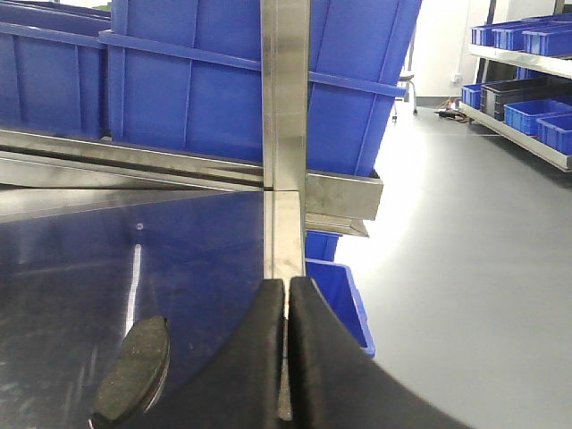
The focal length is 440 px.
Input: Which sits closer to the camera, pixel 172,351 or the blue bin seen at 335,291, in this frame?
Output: pixel 172,351
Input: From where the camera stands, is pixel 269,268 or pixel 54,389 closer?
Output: pixel 54,389
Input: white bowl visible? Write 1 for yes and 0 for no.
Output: 0
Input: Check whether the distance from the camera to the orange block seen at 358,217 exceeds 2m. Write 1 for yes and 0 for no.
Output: I don't see the orange block anywhere in the frame.
